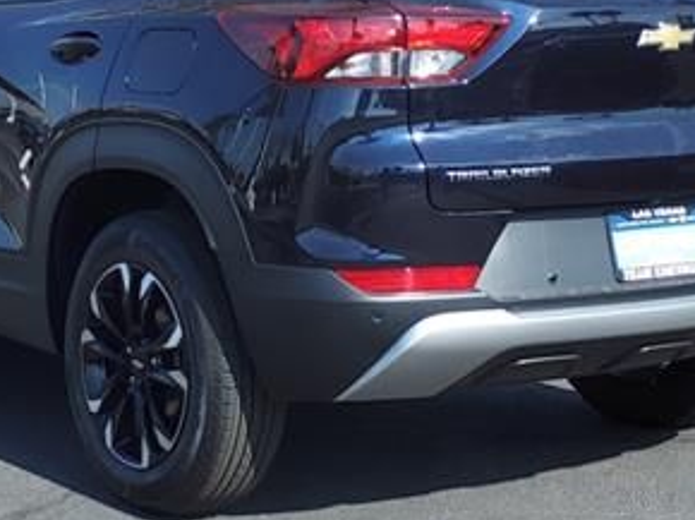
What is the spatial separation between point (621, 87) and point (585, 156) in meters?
0.25

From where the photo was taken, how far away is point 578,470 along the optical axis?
5.47 metres

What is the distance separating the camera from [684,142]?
4.64m

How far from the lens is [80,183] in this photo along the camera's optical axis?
16.5 ft

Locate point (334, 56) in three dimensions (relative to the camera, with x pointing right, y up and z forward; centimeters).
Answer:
(-3, 49, 427)

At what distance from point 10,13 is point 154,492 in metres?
1.56

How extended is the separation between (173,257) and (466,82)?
0.94m

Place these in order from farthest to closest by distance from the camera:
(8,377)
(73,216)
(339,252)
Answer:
1. (8,377)
2. (73,216)
3. (339,252)

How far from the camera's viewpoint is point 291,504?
16.8ft

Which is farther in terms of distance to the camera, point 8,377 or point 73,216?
point 8,377

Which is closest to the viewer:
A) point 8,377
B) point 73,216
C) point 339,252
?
point 339,252

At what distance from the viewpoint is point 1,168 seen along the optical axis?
5309 mm

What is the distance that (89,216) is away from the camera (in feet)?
17.0

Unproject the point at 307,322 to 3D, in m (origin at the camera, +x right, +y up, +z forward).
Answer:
(-0.10, -0.15, 4.36)

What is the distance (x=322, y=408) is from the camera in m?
6.22

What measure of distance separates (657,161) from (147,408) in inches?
61.1

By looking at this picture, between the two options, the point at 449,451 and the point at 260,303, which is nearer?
the point at 260,303

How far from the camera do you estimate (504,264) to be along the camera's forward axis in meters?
4.39

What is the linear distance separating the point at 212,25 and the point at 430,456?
171cm

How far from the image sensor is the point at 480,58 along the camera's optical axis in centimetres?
435

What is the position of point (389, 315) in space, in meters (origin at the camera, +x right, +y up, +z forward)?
(0.10, -0.13, 4.31)

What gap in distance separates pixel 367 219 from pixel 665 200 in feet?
2.79

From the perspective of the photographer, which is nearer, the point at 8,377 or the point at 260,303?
the point at 260,303
